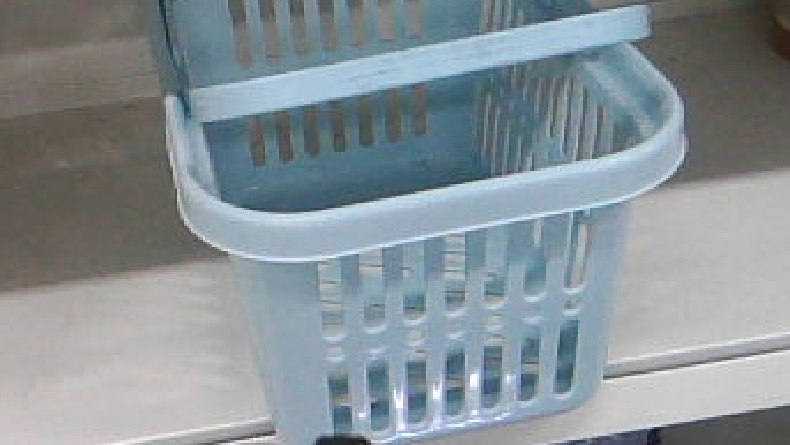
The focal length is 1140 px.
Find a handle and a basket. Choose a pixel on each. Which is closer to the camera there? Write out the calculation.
Handle: at (616, 26), depth ≈ 40.6 cm
Basket: at (418, 137), depth ≈ 67.8 cm
Comparison: 40.6 < 67.8
Answer: handle
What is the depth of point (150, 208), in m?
0.694
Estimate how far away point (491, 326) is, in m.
0.468
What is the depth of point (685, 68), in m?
0.774
